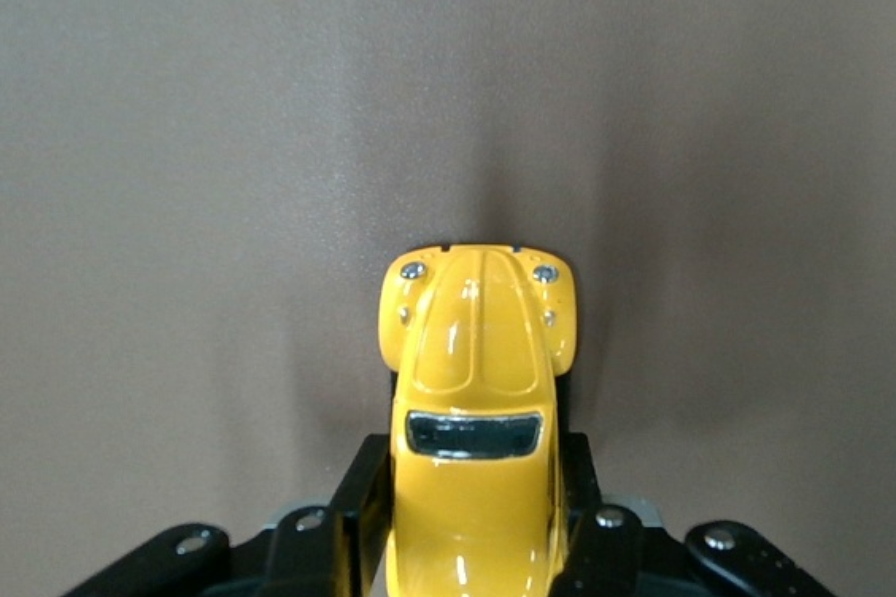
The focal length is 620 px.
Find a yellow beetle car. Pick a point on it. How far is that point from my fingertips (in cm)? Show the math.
Where the fingertips would meet: pixel (474, 466), depth: about 16.4 cm
Yellow beetle car: pixel (474, 318), depth: about 14.1 cm
Ahead = object depth - fingertip depth = 14.1 - 16.4 = -2.3 cm
Right of the fingertips: about 0.1 cm
Down from the fingertips: about -4.3 cm
Distance = sqrt(ahead^2 + right^2 + down^2) = sqrt((-2.3)^2 + 0.1^2 + (-4.3)^2) = 4.9 cm
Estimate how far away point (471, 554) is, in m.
0.133
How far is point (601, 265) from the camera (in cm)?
15.9
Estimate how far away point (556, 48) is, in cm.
15.2
